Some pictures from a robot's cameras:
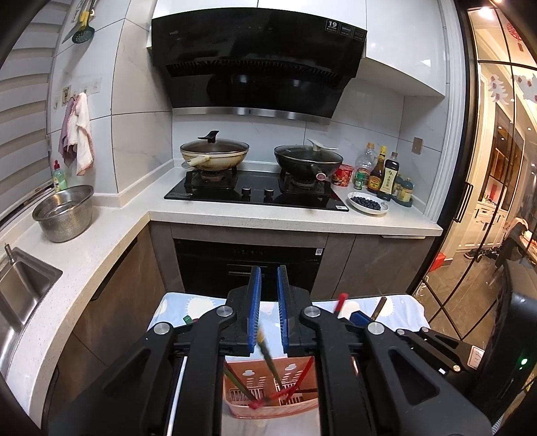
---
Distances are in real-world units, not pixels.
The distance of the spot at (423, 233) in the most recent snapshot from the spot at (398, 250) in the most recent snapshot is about 15.3 centimeters.
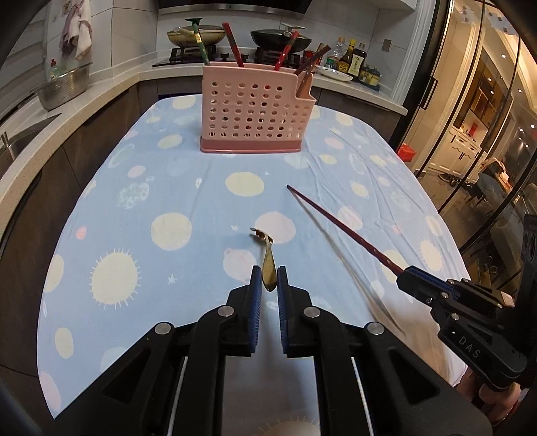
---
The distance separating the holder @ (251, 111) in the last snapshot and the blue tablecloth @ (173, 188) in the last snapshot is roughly 16.2 centimeters.
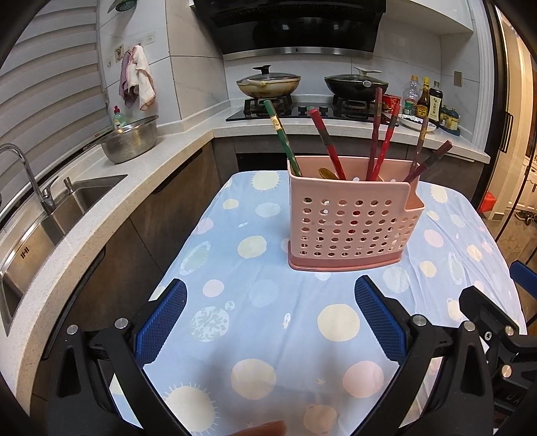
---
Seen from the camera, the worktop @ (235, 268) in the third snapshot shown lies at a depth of 29.6 centimeters.
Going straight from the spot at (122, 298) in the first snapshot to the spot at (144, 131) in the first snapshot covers 71.1 centimeters.
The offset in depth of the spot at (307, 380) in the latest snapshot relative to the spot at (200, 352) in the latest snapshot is -3.0 centimeters.
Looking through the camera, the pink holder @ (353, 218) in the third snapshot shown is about 22.3 centimeters away.
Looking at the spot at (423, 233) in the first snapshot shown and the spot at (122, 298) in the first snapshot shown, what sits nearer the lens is the spot at (122, 298) in the first snapshot shown.
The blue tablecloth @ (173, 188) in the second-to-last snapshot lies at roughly 25.6 centimeters from the camera.
